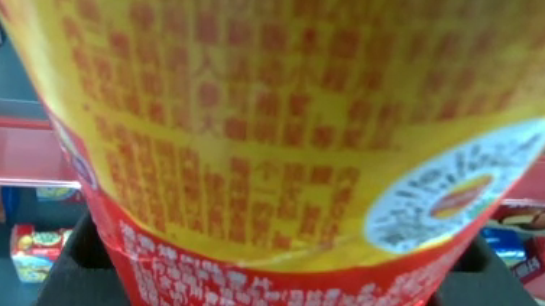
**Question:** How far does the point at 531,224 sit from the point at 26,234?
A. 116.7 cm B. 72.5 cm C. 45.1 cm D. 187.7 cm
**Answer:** B

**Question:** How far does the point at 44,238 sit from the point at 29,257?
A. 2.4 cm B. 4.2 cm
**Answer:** A

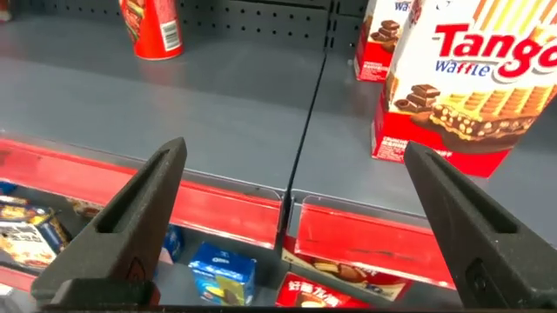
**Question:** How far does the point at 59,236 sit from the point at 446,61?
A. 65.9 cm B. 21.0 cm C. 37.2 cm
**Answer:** A

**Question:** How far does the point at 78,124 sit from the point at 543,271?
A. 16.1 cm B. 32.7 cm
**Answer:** B

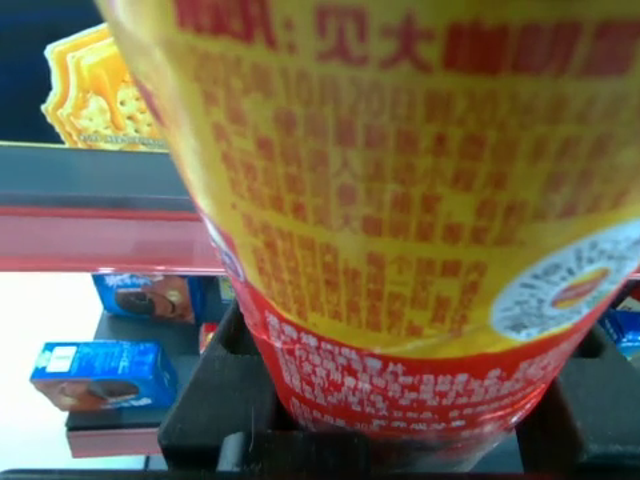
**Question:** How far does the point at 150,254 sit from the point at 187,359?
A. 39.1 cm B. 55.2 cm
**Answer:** A

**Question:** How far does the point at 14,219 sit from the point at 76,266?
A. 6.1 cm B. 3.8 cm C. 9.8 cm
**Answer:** B

